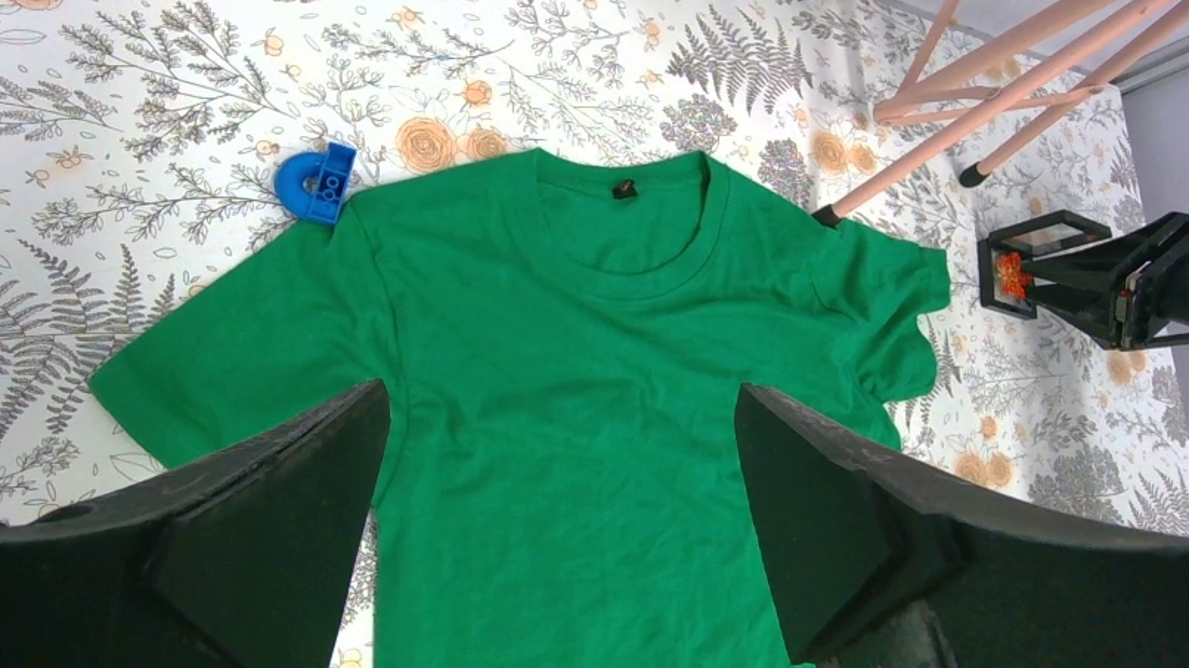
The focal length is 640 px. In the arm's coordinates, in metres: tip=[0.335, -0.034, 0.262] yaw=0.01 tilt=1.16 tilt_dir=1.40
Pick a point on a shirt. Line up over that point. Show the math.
Shirt: pixel (564, 309)
Where the gripper would land: (399, 446)
Error right in the picture ~ 0.100 m
Error up in the picture ~ 0.092 m
Picture right, in the arm's axes = (cos(yaw), sin(yaw)) = (cos(0.01), sin(0.01)) = (1.000, 0.010)
Picture up, in the arm's axes = (-sin(yaw), cos(yaw)) = (-0.010, 1.000)
Move = error right * picture right + error up * picture up = 0.100 * (1.000, 0.010) + 0.092 * (-0.010, 1.000) = (0.099, 0.093) m
New position = tip + move = (0.335, -0.034) + (0.099, 0.093) = (0.434, 0.059) m
Distance to move = sqrt(0.099**2 + 0.093**2) = 0.136 m
Lined up to begin with (within 0.02 m)? 0.136 >= 0.02, so no
